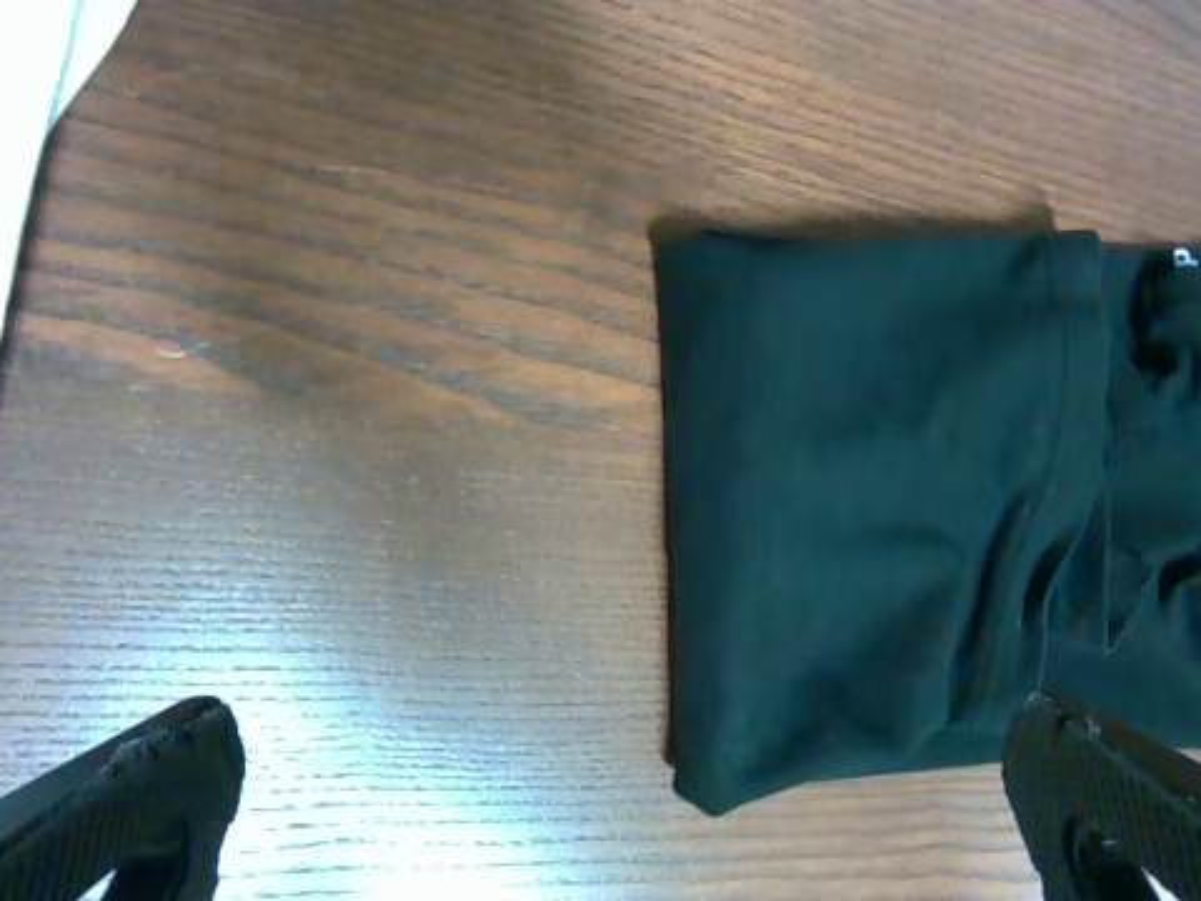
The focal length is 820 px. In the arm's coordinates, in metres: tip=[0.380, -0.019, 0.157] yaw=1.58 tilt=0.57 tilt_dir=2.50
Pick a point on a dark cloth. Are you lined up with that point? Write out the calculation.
Dark cloth: at (1047, 446)
Going straight down, the gripper lands at: (427, 555)
Offset right in the image ~ 0.225 m
Offset up in the image ~ 0.035 m
Image right, in the arm's axes = (cos(yaw), sin(yaw)) = (cos(1.58), sin(1.58)) = (-0.009, 1.000)
Image up, in the arm's axes = (-sin(yaw), cos(yaw)) = (-1.000, -0.009)
Move = offset right * image right + offset up * image up = 0.225 * (-0.009, 1.000) + 0.035 * (-1.000, -0.009) = (-0.037, 0.225) m
Goal = tip + move = (0.380, -0.019) + (-0.037, 0.225) = (0.343, 0.206) m
Length of the move = sqrt((-0.037)**2 + 0.225**2) = 0.228 m
Lined up (within 0.02 m)? 0.228 >= 0.02, so no
